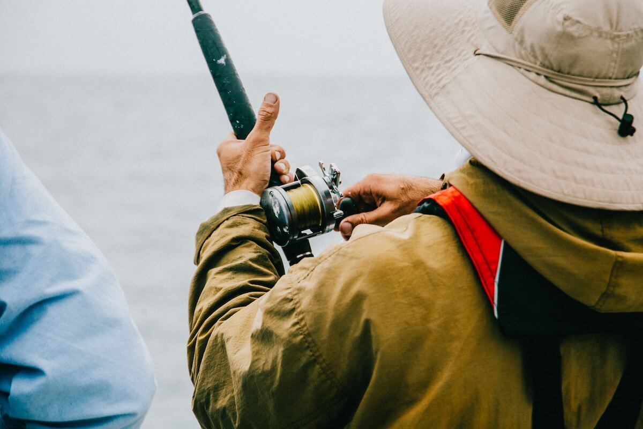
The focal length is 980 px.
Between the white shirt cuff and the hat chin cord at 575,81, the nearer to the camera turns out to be the hat chin cord.
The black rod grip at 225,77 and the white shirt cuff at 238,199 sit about 29 centimeters from each other.
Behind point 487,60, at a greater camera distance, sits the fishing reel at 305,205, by 32 centimeters.
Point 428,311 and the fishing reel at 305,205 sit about 41 centimeters from each other.
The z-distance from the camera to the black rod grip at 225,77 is 159 centimeters.
